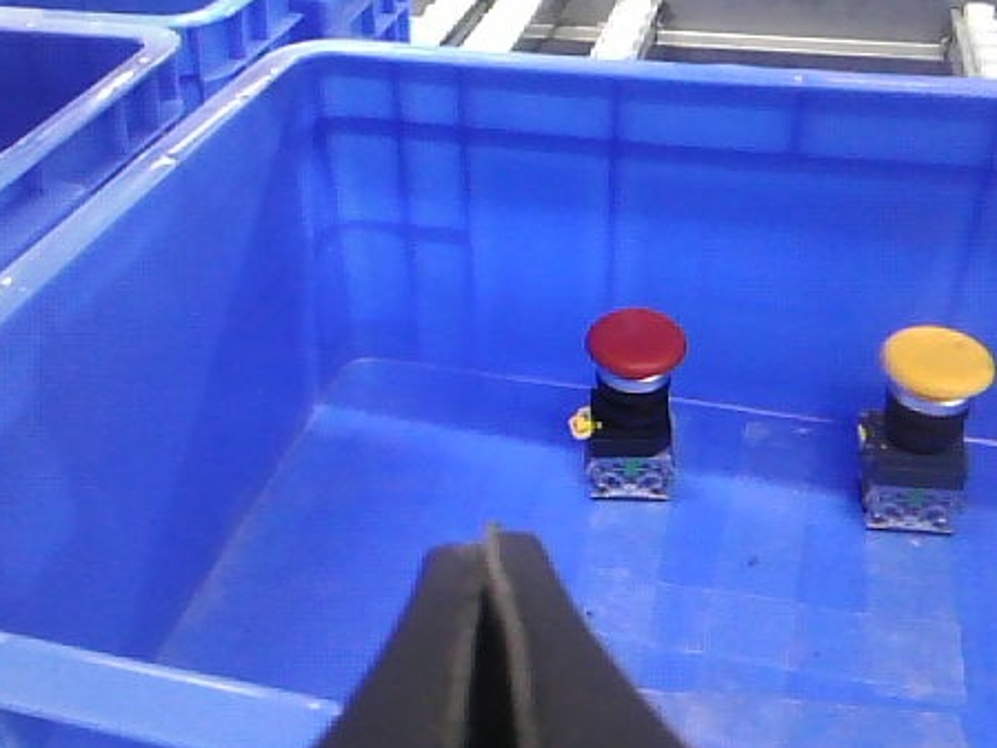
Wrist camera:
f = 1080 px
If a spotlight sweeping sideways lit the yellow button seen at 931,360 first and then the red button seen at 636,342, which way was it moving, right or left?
Left
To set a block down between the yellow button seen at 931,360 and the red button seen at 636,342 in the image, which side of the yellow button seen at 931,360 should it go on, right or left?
Left
